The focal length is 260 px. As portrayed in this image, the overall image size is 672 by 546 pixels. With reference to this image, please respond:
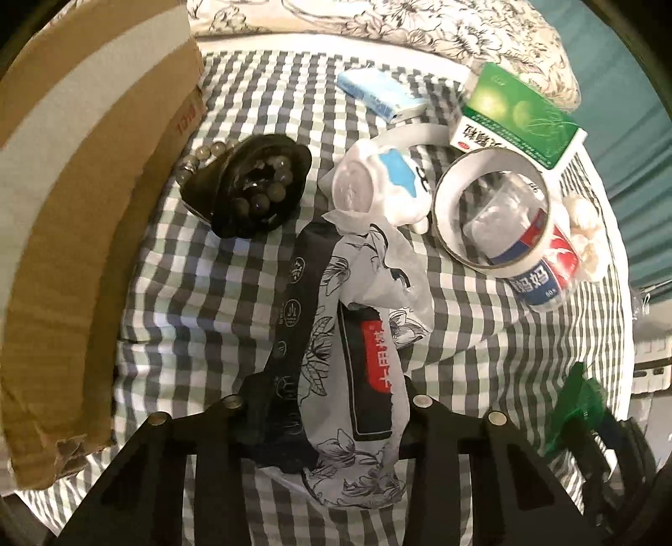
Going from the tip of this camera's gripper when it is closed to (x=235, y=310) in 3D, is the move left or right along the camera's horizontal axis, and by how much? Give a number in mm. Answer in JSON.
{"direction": "left", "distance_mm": 51}

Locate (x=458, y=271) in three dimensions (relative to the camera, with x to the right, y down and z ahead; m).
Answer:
(0.093, -0.012, 0.164)

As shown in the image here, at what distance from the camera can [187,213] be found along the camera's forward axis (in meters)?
0.151

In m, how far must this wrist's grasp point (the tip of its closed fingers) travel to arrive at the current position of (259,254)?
0.072

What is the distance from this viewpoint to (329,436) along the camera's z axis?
0.230 feet

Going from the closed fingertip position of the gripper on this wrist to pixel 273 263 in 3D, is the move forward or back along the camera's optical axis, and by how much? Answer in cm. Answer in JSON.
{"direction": "forward", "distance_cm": 2.2}

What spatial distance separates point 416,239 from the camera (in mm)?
163

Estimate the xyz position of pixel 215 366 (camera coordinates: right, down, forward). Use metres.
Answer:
(-0.061, 0.043, 0.131)

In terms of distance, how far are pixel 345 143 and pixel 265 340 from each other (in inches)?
6.01

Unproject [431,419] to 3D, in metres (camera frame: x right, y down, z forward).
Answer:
(0.033, 0.041, 0.069)

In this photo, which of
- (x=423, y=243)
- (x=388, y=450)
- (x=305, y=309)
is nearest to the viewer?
(x=388, y=450)

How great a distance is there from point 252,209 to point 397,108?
158 mm

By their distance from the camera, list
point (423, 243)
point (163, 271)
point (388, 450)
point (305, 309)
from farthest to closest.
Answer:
point (423, 243), point (163, 271), point (305, 309), point (388, 450)

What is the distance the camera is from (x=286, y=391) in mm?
82

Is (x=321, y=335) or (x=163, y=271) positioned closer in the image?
(x=321, y=335)

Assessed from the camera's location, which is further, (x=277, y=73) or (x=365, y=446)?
(x=277, y=73)

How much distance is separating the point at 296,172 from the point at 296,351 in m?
0.096

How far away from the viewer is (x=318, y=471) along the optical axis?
0.069 meters

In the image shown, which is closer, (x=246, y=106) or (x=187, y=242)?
(x=187, y=242)

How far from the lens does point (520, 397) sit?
0.495 feet

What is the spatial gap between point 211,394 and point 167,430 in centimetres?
7.1

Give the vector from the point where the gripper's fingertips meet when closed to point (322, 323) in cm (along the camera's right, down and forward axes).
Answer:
(-0.1, -2.4, -4.7)

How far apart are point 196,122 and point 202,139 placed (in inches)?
0.91

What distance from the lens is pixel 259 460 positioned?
0.069 metres

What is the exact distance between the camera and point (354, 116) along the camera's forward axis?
18.4cm

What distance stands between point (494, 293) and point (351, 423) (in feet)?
0.514

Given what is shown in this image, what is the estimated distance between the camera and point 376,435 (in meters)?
0.068
